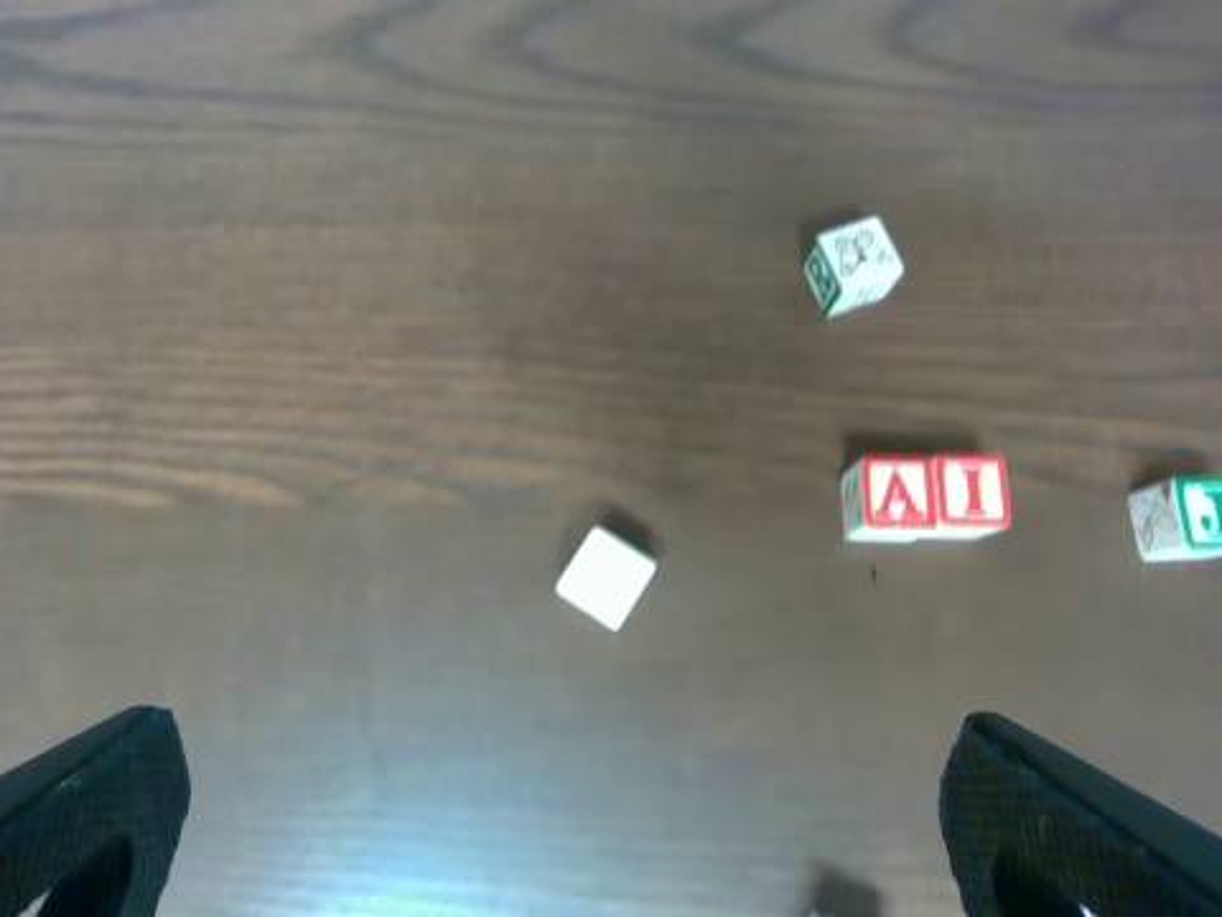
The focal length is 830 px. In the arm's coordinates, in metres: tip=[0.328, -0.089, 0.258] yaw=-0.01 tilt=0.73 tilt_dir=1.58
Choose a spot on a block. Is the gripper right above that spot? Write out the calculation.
Block: pixel (604, 582)
Spot straight below the gripper: (560, 710)
Offset right in the image ~ 0.017 m
Offset up in the image ~ 0.050 m
Image right, in the arm's axes = (cos(yaw), sin(yaw)) = (cos(-0.01), sin(-0.01)) = (1.000, -0.010)
Image up, in the arm's axes = (-sin(yaw), cos(yaw)) = (0.010, 1.000)
Move = offset right * image right + offset up * image up = 0.017 * (1.000, -0.010) + 0.050 * (0.010, 1.000) = (0.018, 0.050) m
Target = tip + move = (0.328, -0.089) + (0.018, 0.050) = (0.346, -0.039) m
Distance to move = sqrt(0.018**2 + 0.050**2) = 0.053 m
Lined up (within 0.02 m)? 0.053 >= 0.02, so no
